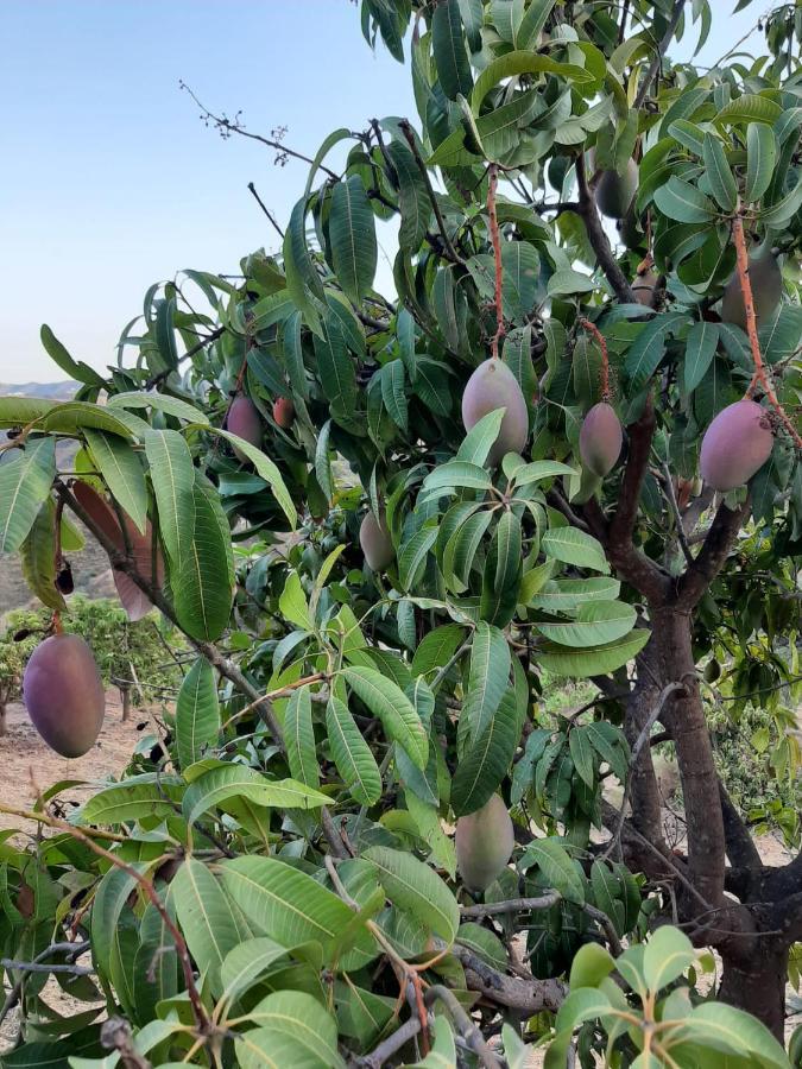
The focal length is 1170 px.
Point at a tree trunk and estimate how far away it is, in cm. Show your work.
Position in the image: (693, 754)
Opposite edges: (669, 605), (714, 906)
Size in pixels = sqrt((714 - 669)**2 + (906 - 605)**2) = 304 px
Actual size ~ 48.9 cm
Distance = focal length * actual size / size in pixels = 1170 * 48.9 / 304 = 188.2 cm
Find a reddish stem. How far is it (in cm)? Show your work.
Position in the image: (494, 254)
Opposite edges: (492, 164), (497, 359)
Size in pixels = sqrt((497 - 492)**2 + (359 - 164)**2) = 195 px
Actual size ~ 21.3 cm
Distance = focal length * actual size / size in pixels = 1170 * 21.3 / 195 = 127.8 cm
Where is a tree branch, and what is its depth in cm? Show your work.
Position in the image: (600, 238)
Opposite edges: (576, 159), (625, 303)
Size in pixels = sqrt((625 - 576)**2 + (303 - 159)**2) = 152 px
Actual size ~ 21.6 cm
Distance = focal length * actual size / size in pixels = 1170 * 21.6 / 152 = 166.3 cm
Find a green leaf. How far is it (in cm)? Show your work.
Position in the image: (204, 565)
Opposite edges: (203, 640), (204, 476)
Size in pixels = sqrt((204 - 203)**2 + (640 - 476)**2) = 164 px
Actual size ~ 13.2 cm
Distance = focal length * actual size / size in pixels = 1170 * 13.2 / 164 = 94.2 cm
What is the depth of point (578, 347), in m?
1.453
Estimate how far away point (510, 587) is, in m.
1.121
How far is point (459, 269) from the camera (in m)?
1.461
